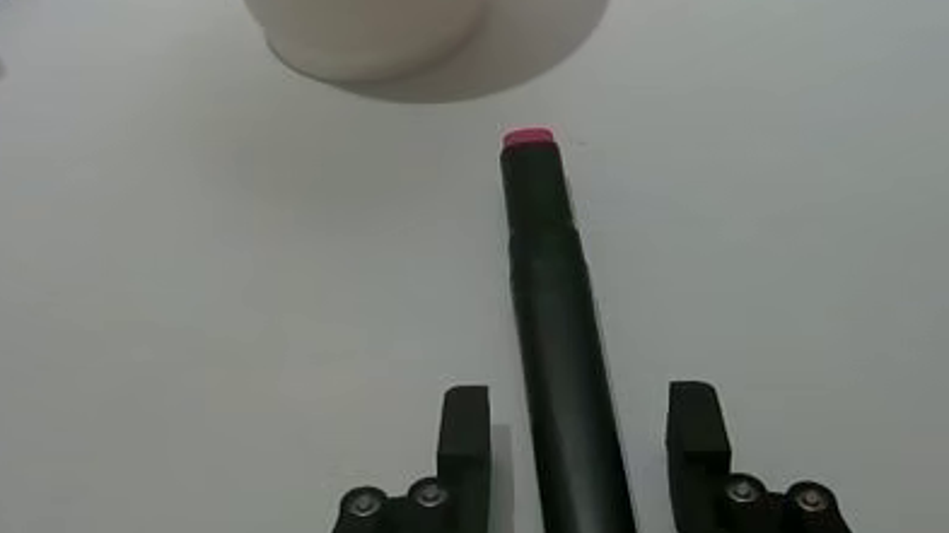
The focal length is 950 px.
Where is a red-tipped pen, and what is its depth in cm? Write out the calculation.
Location: (561, 365)
Edges: (524, 381), (605, 368)
Span in the image = √((605 - 524)² + (381 - 368)²) = 82 px
Physical span ≈ 1.6 cm
Distance = focal length · physical span / span in the image = 950 · 1.6 / 82 = 18.5 cm
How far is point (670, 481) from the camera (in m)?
0.178
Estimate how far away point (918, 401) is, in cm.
18.7
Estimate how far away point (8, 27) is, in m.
0.265
